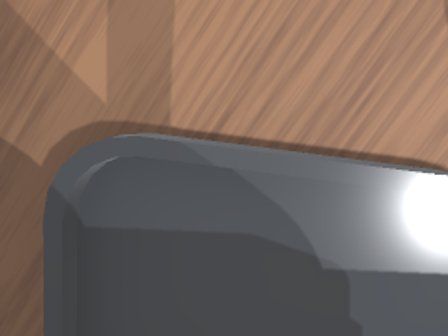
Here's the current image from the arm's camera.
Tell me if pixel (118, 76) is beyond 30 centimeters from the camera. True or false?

False.

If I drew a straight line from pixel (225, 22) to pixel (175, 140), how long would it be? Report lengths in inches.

Approx. 1.4 inches.

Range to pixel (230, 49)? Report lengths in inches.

Approx. 6.3 inches.

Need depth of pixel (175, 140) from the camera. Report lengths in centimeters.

Approx. 15.6 centimeters.

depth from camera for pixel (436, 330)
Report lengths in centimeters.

Approx. 15.3 centimeters.

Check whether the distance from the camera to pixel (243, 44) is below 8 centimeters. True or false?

False.

